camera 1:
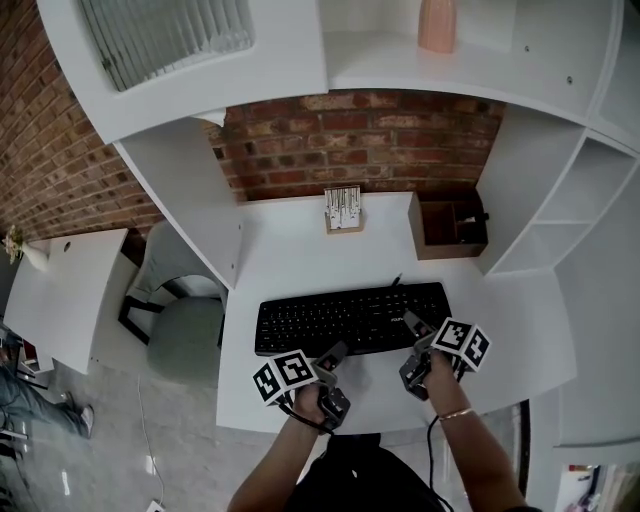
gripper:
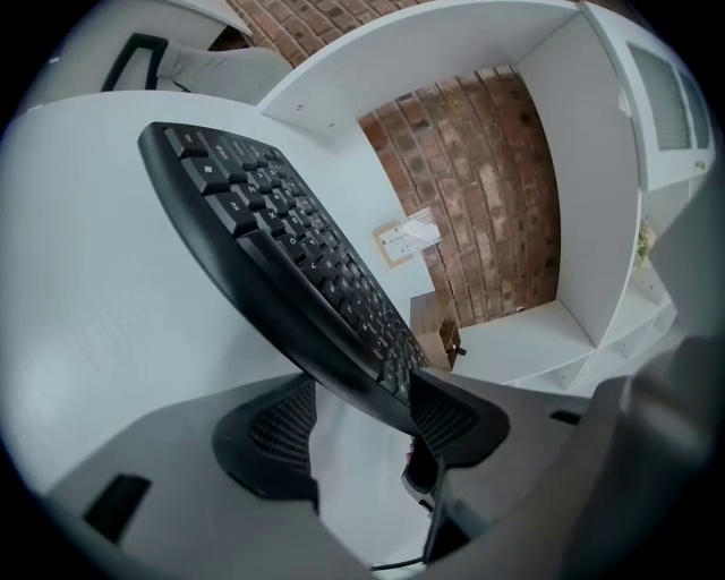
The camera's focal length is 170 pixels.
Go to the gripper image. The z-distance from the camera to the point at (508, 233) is 413 mm.
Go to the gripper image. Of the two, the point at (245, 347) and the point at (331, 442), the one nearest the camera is the point at (245, 347).
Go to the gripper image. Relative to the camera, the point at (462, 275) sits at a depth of 525 mm.
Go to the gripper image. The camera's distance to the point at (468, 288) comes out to 545 mm.
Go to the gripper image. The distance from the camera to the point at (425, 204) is 434 mm.
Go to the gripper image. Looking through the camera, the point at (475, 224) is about 428 mm away.
